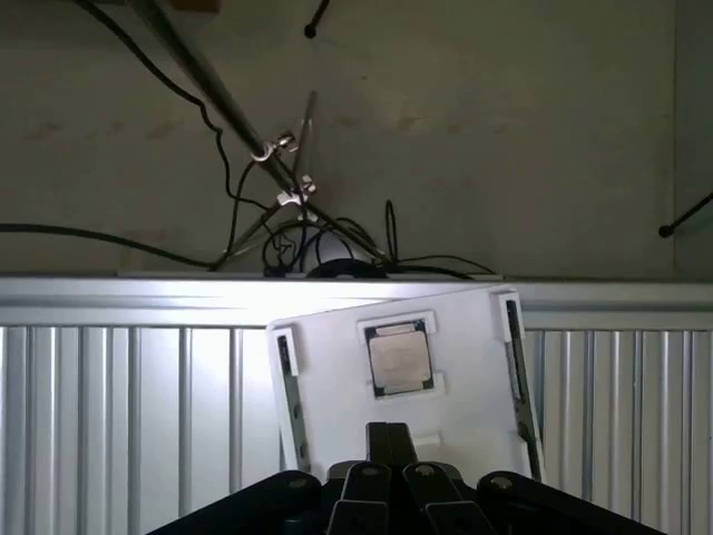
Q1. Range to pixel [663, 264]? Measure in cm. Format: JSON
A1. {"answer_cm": 123.7}

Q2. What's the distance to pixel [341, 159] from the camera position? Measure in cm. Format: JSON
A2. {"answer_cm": 121.1}

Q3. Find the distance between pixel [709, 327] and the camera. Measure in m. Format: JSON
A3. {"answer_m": 0.351}

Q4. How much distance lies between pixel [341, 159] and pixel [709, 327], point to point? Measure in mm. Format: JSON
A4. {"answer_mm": 986}

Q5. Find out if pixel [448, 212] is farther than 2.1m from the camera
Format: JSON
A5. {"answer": false}

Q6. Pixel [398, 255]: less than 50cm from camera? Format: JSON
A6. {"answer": false}

